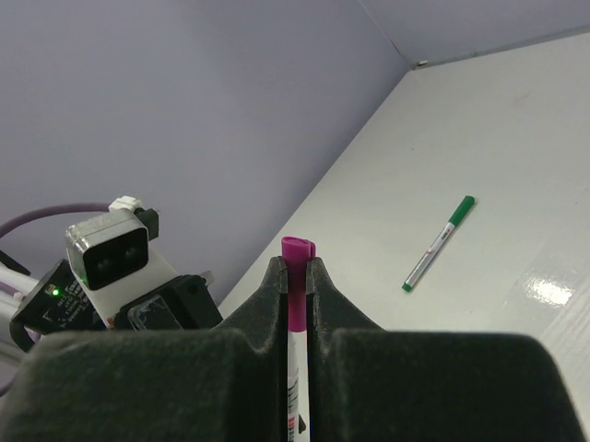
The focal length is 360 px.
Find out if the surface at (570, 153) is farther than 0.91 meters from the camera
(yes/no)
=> No
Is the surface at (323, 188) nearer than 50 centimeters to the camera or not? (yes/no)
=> No
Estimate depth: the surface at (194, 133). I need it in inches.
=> Roughly 29.4 inches
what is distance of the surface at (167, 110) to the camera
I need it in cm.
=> Roughly 71.8 centimeters
